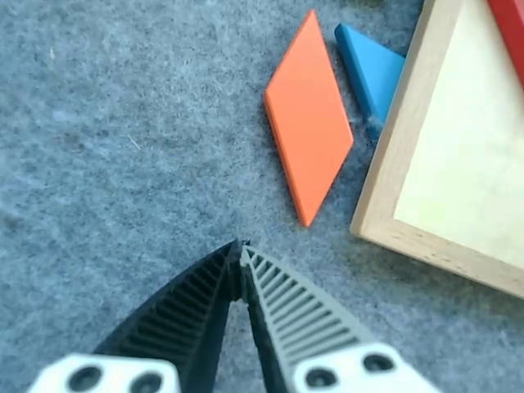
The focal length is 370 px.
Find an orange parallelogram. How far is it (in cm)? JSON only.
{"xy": [304, 106], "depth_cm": 12.6}
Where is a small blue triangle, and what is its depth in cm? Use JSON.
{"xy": [373, 67], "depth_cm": 13.0}
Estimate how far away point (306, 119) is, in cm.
12.6
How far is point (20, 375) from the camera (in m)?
0.123
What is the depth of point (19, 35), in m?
0.125
